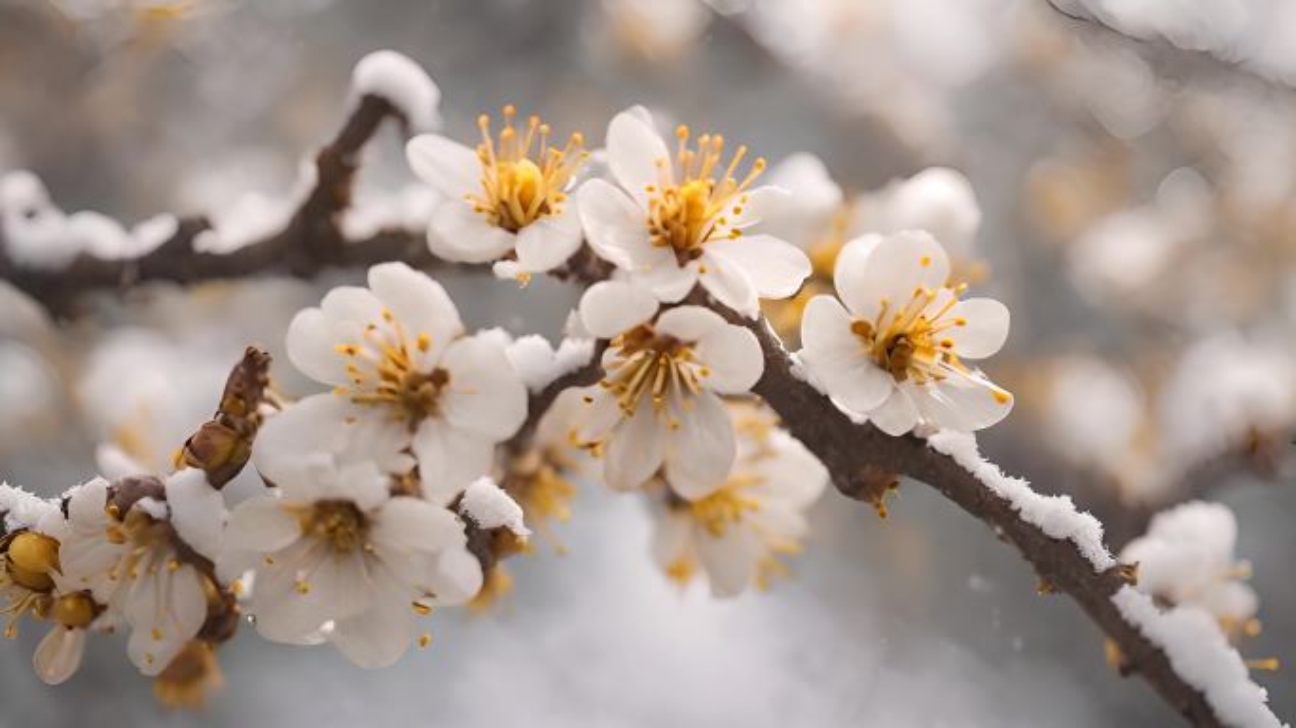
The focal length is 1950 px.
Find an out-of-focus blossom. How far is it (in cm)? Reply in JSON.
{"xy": [741, 510], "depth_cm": 23.8}
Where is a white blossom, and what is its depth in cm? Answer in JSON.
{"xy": [345, 558], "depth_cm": 18.7}
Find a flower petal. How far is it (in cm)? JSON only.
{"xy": [700, 448], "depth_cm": 19.2}
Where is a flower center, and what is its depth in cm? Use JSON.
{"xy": [698, 196], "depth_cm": 19.8}
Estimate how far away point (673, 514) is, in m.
0.239
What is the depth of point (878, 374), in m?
0.194
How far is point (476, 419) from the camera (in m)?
0.185
